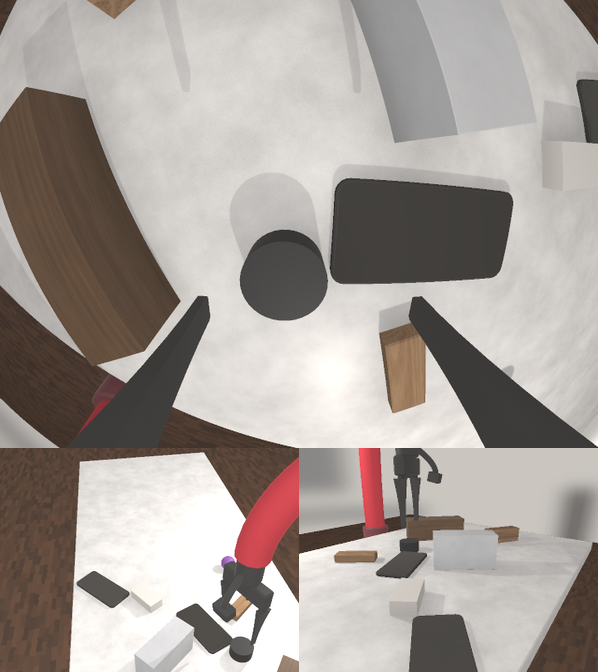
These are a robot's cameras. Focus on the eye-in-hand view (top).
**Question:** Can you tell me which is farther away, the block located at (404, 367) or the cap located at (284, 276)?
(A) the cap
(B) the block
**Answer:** B

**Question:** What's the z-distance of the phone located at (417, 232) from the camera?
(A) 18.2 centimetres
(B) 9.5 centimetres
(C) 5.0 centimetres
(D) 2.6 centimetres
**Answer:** A

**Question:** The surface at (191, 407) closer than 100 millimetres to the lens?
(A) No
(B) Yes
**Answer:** A

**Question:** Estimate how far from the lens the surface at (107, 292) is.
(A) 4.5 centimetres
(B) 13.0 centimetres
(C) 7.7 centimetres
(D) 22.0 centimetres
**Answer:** B

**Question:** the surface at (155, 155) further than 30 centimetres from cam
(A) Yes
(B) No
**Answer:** B

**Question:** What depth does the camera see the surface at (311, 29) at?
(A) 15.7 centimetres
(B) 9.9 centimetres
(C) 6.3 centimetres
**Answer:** A

